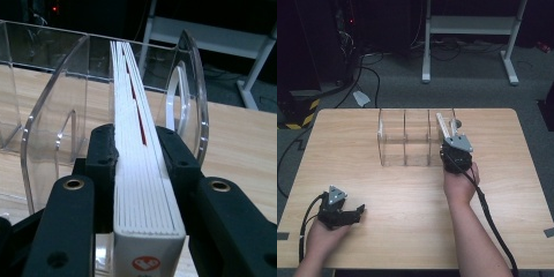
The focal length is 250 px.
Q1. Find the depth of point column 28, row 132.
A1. Around 118 millimetres.

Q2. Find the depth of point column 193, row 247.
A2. Around 77 millimetres.

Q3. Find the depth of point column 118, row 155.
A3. Around 88 millimetres.

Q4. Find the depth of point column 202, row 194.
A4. Around 73 millimetres.

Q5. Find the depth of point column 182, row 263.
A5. Around 201 millimetres.

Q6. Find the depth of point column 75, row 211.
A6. Around 61 millimetres.

